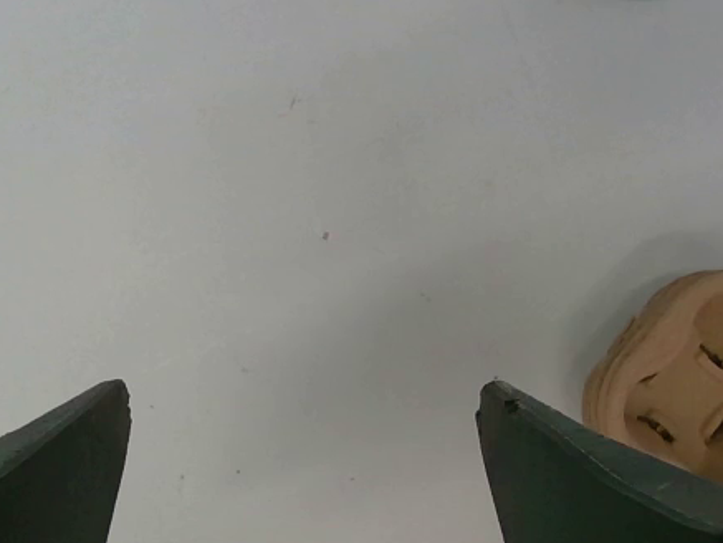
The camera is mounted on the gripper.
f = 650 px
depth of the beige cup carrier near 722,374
32.4 centimetres
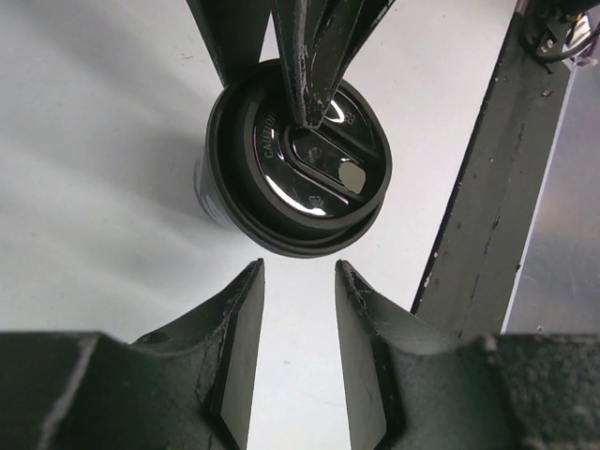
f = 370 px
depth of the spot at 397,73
32.8 centimetres
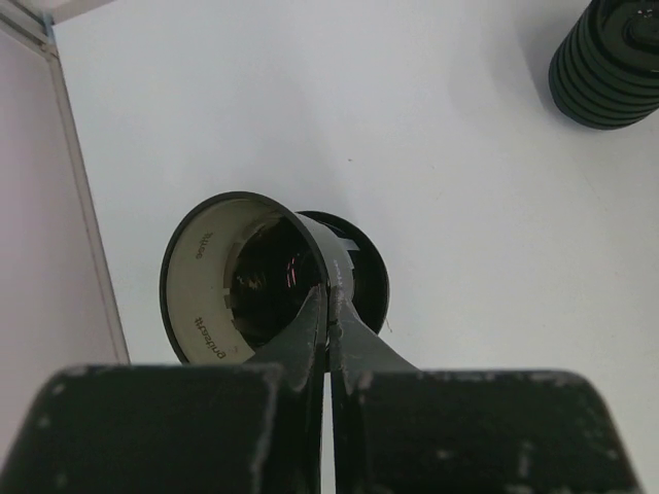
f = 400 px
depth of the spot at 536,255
33.8 centimetres
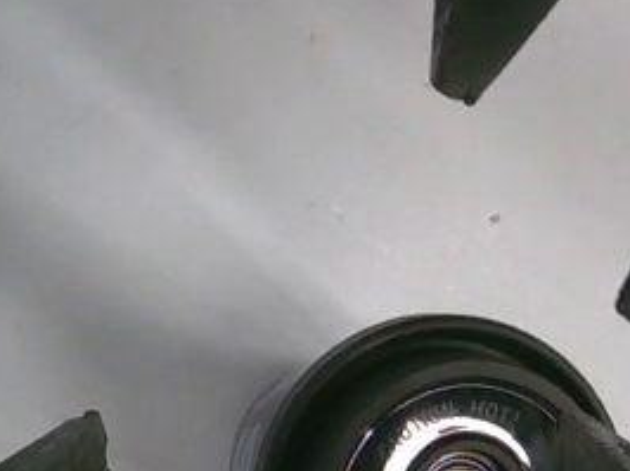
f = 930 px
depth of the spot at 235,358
29.5 centimetres
